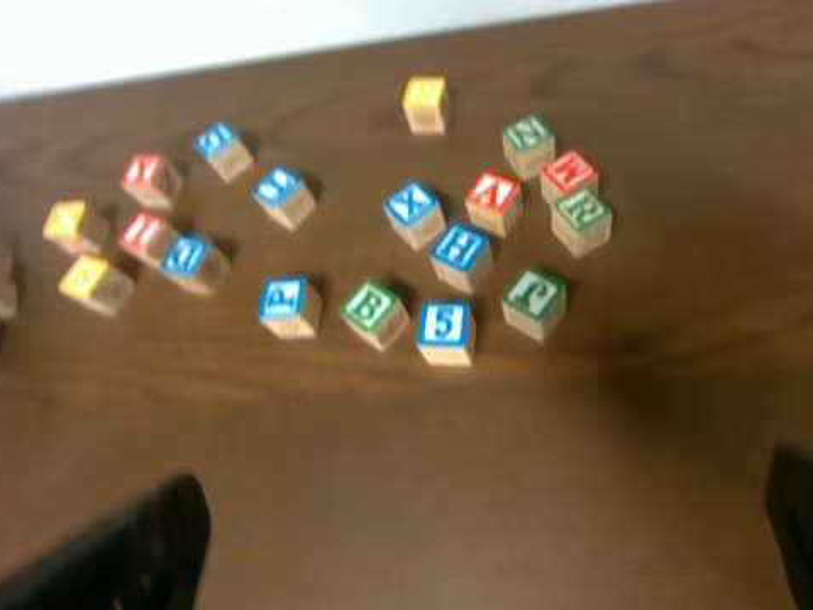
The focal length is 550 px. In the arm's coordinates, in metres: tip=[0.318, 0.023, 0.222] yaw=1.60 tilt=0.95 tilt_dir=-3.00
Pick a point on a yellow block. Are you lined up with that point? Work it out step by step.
Yellow block: pixel (90, 268)
Going straight down, the gripper lands at: (536, 579)
Offset right in the picture ≈ -0.320 m
Offset up in the picture ≈ 0.203 m
Picture right, in the arm's axes = (cos(yaw), sin(yaw)) = (cos(1.60), sin(1.60)) = (-0.029, 1.000)
Picture up, in the arm's axes = (-sin(yaw), cos(yaw)) = (-1.000, -0.029)
Move = offset right × picture right + offset up × picture up = -0.320 × (-0.029, 1.000) + 0.203 × (-1.000, -0.029) = (-0.194, -0.326) m
Goal = tip + move = (0.318, 0.023) + (-0.194, -0.326) = (0.124, -0.303) m
Distance to move = √((-0.194)² + (-0.326)²) = 0.379 m
Lined up (within 0.02 m)? 0.379 ≥ 0.02, so no
